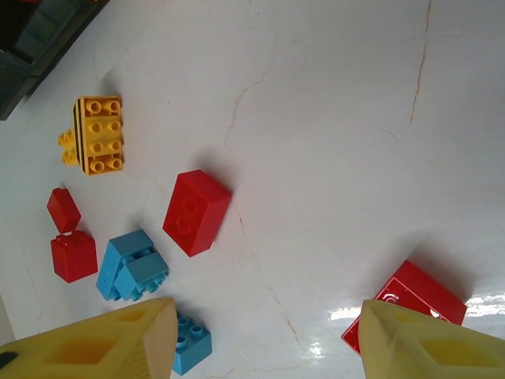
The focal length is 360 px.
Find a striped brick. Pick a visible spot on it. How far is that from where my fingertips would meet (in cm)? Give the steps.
Where the fingertips would meet: at (268, 316), depth ≈ 9.4 cm
Striped brick: at (99, 135), depth ≈ 28.4 cm
Ahead = object depth - fingertip depth = 28.4 - 9.4 = 19.0 cm
Right of the fingertips ≈ -13.3 cm
Down from the fingertips ≈ -7.7 cm
Straight-line distance = sqrt(ahead^2 + right^2 + down^2) = sqrt(19.0^2 + (-13.3)^2 + (-7.7)^2) = 24.4 cm
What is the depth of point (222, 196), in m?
0.225
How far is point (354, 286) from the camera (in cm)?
19.1
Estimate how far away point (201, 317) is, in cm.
28.3
